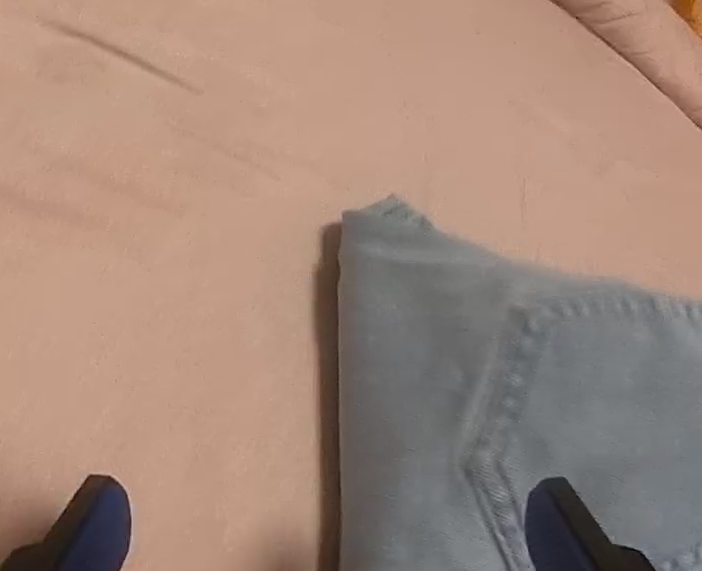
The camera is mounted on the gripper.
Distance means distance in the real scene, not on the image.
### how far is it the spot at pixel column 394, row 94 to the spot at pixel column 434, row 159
approx. 1.9 inches

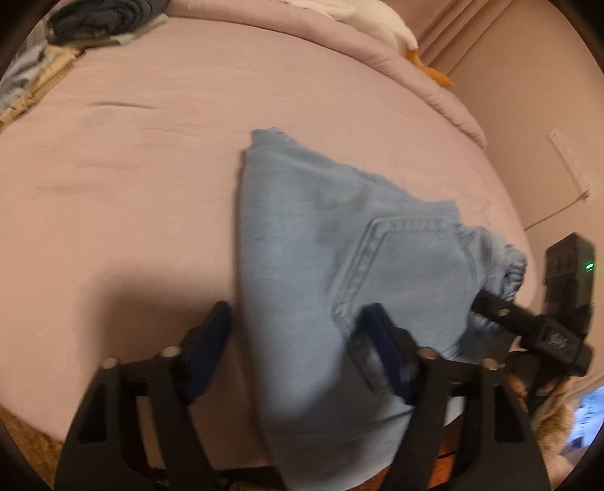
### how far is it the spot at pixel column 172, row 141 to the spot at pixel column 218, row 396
approx. 6.2 inches

